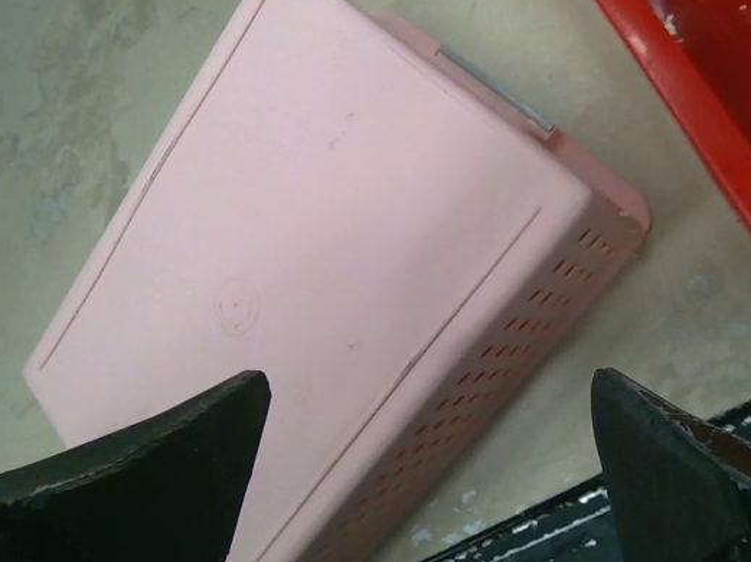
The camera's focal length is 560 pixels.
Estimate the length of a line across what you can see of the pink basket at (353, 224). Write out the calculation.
True size ≈ 20.8 cm
Opposite edges: (134, 186), (468, 443)
Size in the image = √((468 - 134)² + (443 - 186)²) = 421 px
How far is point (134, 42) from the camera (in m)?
0.407
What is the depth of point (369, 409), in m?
0.215
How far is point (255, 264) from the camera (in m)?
0.242
